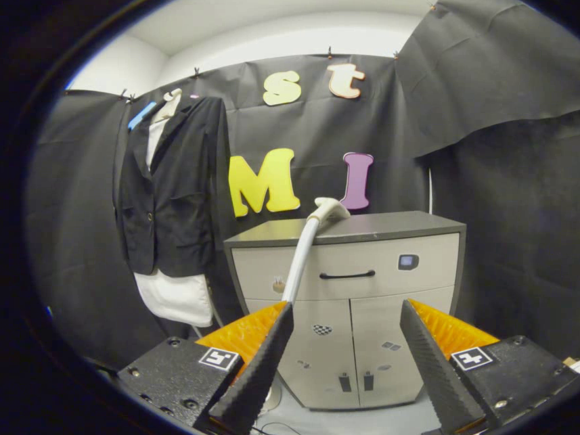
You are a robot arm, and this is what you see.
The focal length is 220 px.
**closest to cam between the white shirt at x=176, y=297 and the grey cabinet at x=344, y=289?**
the grey cabinet

**Between the point at x=248, y=360 and the dark jacket at x=172, y=188, how far is it?**
approx. 23.4 inches

**Looking at this photo, what's the depth of the point at x=274, y=251?**
approx. 17.7 inches

**does the garment steamer at x=327, y=210 sit further than 8 inches away from the lens
Reply YES or NO.**
YES

**What's the distance to the point at x=182, y=189 from the camera position?**
approx. 21.6 inches

**What's the as-the-crow-flies distance from the grey cabinet at x=344, y=289 to the garment steamer at x=327, y=210?**
approx. 8.1 inches

